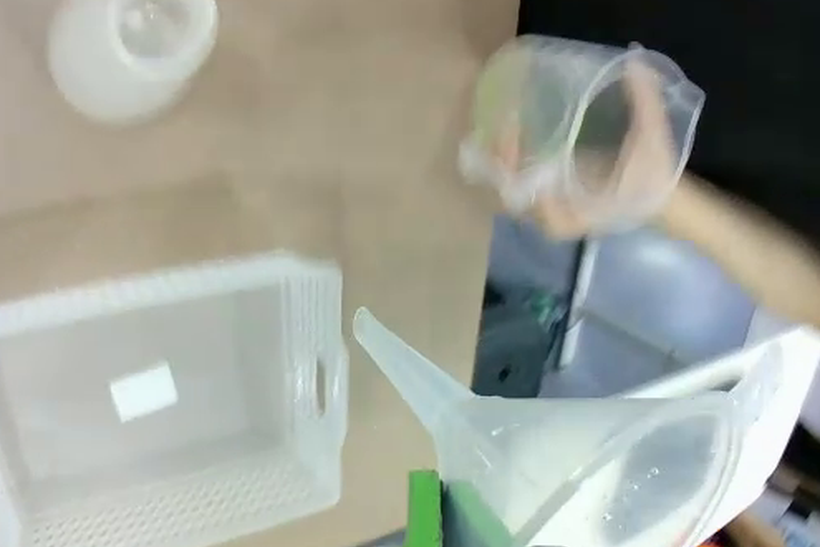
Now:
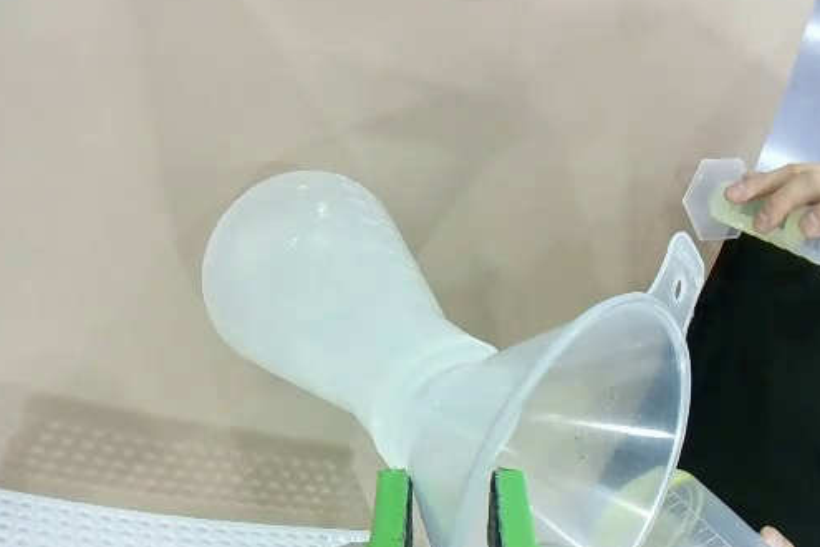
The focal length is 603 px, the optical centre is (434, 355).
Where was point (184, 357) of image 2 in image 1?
[66, 148]
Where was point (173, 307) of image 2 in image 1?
[46, 115]
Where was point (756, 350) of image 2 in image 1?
[587, 3]
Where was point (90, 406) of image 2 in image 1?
[11, 215]
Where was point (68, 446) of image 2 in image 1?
[5, 255]
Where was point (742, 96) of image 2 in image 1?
out of view
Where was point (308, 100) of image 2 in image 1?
out of view
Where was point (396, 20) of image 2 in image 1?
out of view
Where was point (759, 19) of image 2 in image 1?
out of view
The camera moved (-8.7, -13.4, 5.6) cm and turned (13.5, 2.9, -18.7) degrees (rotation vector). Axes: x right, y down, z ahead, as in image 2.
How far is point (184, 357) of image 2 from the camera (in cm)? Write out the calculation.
In image 1: (66, 148)
Lens distortion: too large to triangulate
Depth by eye ≈ 29.8 cm
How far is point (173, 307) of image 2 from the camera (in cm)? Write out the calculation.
In image 1: (46, 115)
Lens distortion: too large to triangulate
Depth by eye ≈ 28.5 cm
